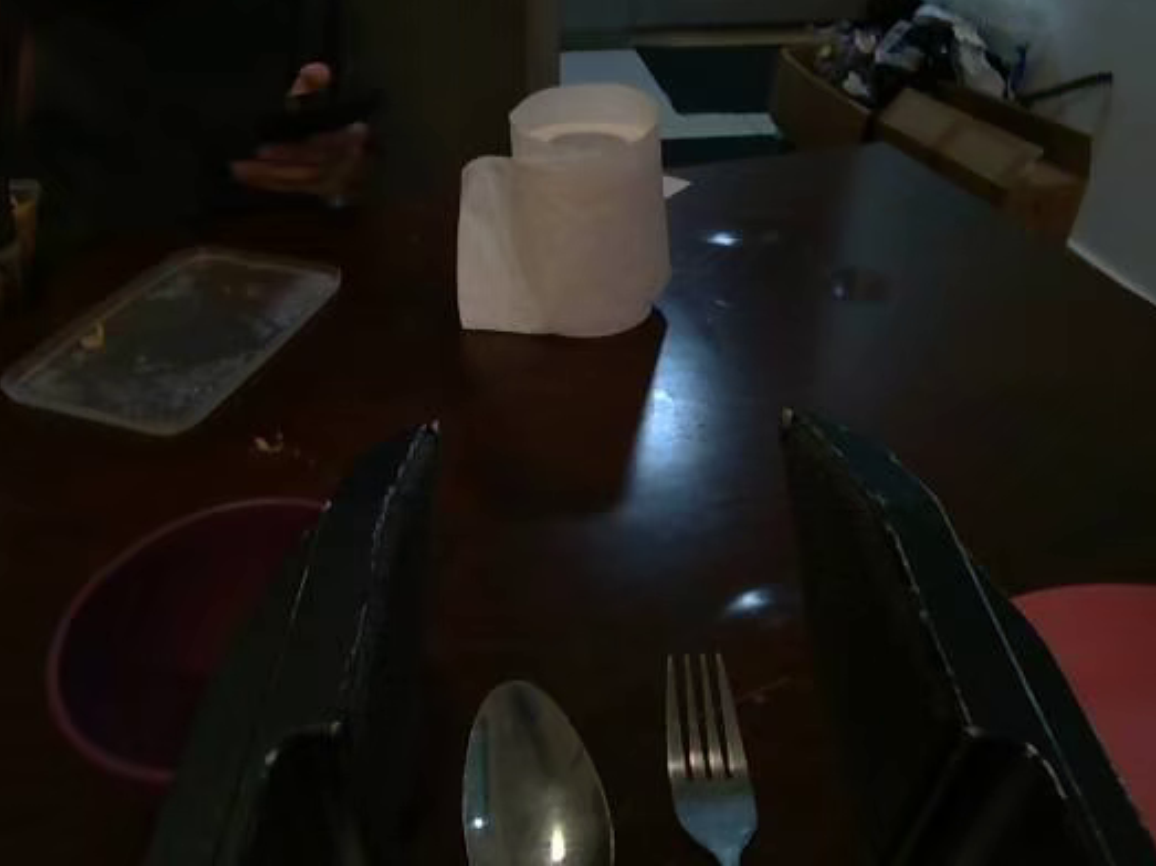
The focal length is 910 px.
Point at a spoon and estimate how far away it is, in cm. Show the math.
Pixel: (533, 794)
Opposite edges: (465, 773), (595, 773)
Size in pixels = 595 - 465 = 130 px
Actual size ≈ 3.8 cm
Distance = focal length × actual size / size in pixels = 910 × 3.8 / 130 = 26.6 cm
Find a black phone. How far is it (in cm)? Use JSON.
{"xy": [321, 113], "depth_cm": 55.8}
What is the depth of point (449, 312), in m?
0.53
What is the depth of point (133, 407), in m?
0.45
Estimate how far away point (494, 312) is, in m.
0.50
